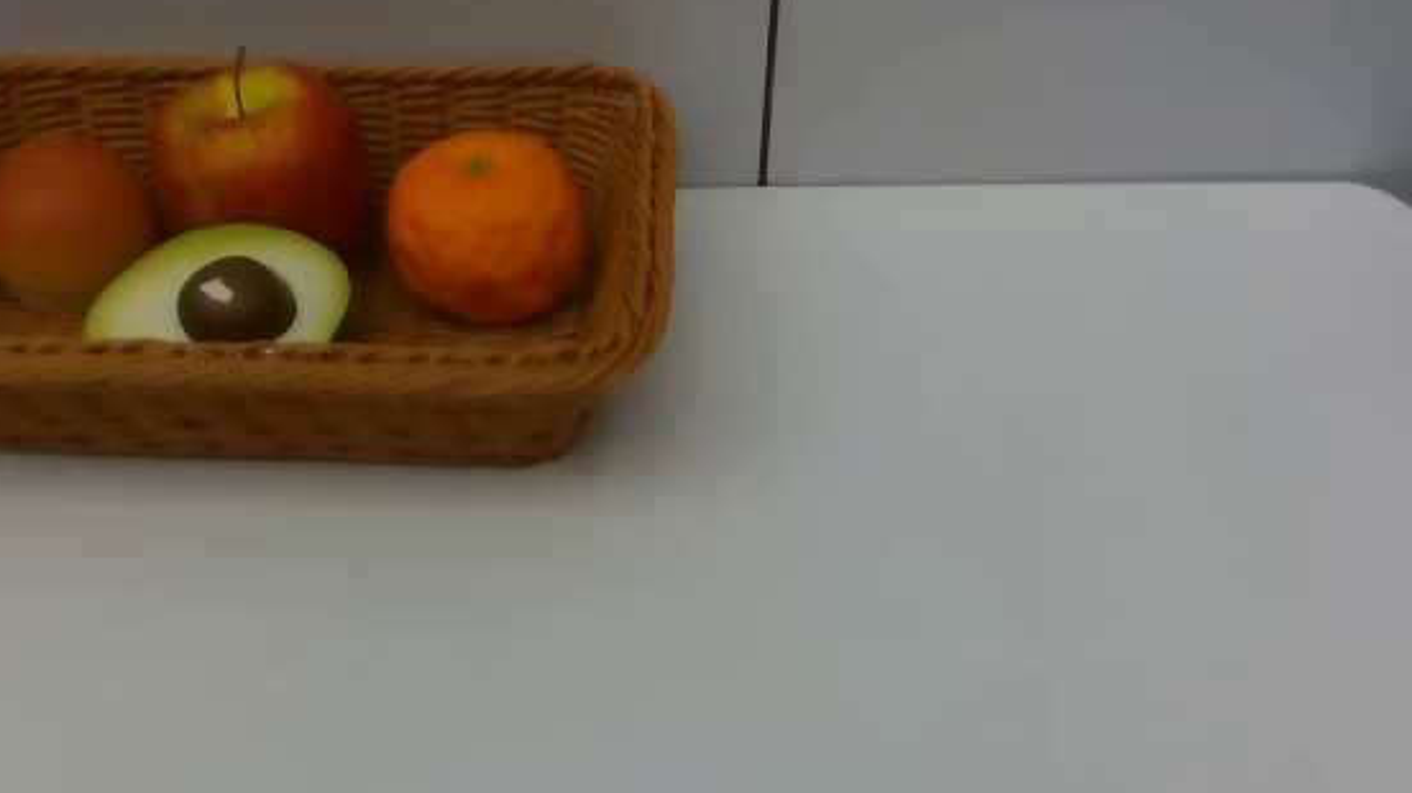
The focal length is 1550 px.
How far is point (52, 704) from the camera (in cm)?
49.0
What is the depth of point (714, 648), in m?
0.508
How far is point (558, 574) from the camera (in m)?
0.530
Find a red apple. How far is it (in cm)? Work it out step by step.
Pixel: (254, 144)
Endpoints: (151, 134), (366, 165)
Size in the image = sqrt((366 - 151)**2 + (165 - 134)**2) = 217 px
Real size ~ 7.9 cm
Distance from the camera = focal length * real size / size in the image = 1550 * 7.9 / 217 = 56.4 cm
